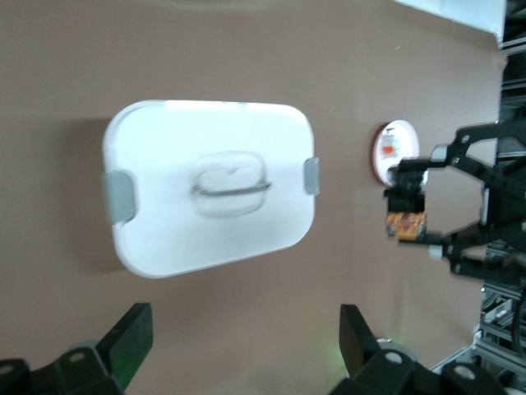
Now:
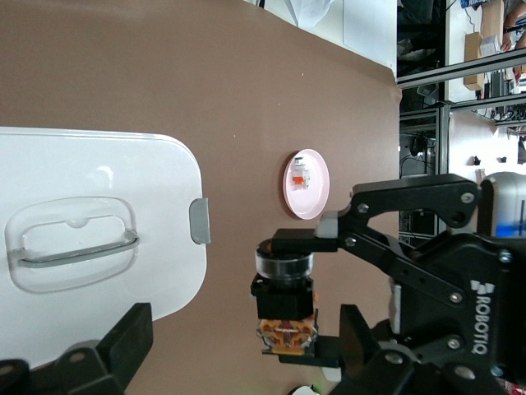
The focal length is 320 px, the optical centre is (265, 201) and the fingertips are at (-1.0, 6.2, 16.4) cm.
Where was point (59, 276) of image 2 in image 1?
[220, 207]
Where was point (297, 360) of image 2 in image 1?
[411, 243]
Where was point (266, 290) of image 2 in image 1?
[395, 193]
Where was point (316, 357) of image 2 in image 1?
[425, 241]
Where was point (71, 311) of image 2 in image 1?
[226, 233]
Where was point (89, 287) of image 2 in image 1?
[237, 218]
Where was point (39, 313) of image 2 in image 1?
[207, 231]
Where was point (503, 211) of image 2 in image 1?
out of view
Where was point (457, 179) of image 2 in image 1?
out of view
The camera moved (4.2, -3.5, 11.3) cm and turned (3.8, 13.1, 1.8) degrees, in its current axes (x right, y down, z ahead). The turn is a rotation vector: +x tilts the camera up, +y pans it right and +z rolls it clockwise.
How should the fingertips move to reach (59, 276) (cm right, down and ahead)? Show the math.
In image 1: (220, 207)
Lens distortion: small
Corrected for the turn = (220, 207) rotated by (-3.8, -13.1, -1.8) degrees = (142, 232)
Shift in x = 142 - 59 = 83 px
Pixels from centre = 142 - 265 = -123 px
Depth = (focal length * move right - pixels from centre * move ahead) / shift = (320 * 4.2 - (-123) * 11.3) / 83 = (1344 - (-1389.9)) / 83 = 2733.9 / 83 = 32.9 cm
Right of the camera: about -21.5 cm
Down from the camera: about 7.9 cm
Offset = (right, down, depth) - fingertips = (-21.5, 7.9, 32.9) - (-1.0, 6.2, 16.4) = (-20.5, 1.7, 16.5) cm
Is that point where the fingertips would close? no
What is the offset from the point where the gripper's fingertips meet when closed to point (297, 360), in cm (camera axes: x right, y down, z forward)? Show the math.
In image 1: (411, 243)
Lens distortion: small
Corrected for the turn = (411, 243) rotated by (-3.8, -13.1, -1.8) degrees = (332, 258)
Shift in y = 258 - 360 = -102 px
Pixels from centre = 258 - 201 = 57 px
Depth = (focal length * move down - pixels from centre * move ahead) / shift = (320 * (-3.5) - 57 * 11.3) / (-102) = (-1120 - 644.1) / (-102) = -1764.1 / (-102) = 17.3 cm
Right of the camera = (x - centre x) * depth / focal length = (297 - 265) * 17.3 / 320 = 1.7 cm
Down from the camera = (y - centre y) * depth / focal length = (360 - 201) * 17.3 / 320 = 8.6 cm
Offset = (right, down, depth) - fingertips = (1.7, 8.6, 17.3) - (-1.0, 6.2, 16.4) = (2.7, 2.4, 0.9) cm
Is that point where the fingertips would close? no
